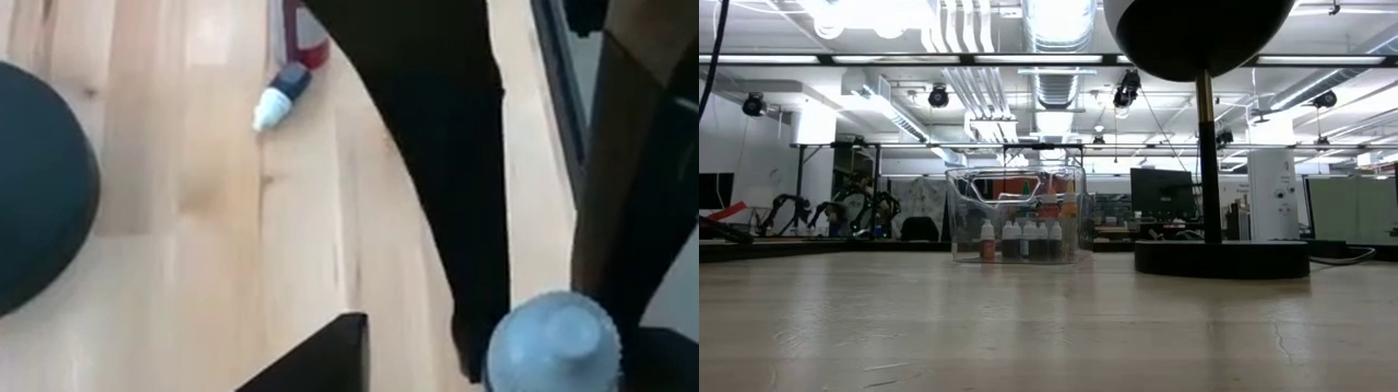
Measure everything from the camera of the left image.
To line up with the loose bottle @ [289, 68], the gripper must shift left.
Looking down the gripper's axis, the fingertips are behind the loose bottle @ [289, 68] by 12.9in.
